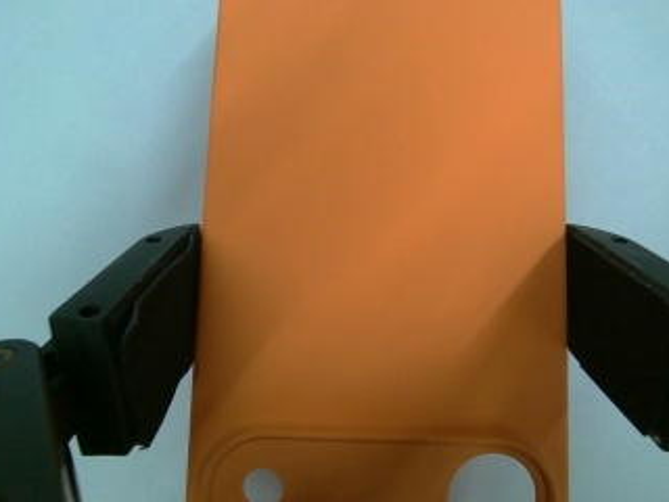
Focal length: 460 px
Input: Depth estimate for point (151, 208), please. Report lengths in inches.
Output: That's 5 in.
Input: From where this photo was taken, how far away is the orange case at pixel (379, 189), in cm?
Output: It's about 9 cm away.
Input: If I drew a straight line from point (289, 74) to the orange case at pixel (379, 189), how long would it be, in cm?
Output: It comes to 3 cm.
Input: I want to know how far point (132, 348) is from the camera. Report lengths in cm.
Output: About 6 cm from the camera.
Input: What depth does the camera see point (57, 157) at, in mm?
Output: I'd say 135 mm.
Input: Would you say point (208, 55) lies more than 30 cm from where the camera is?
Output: no
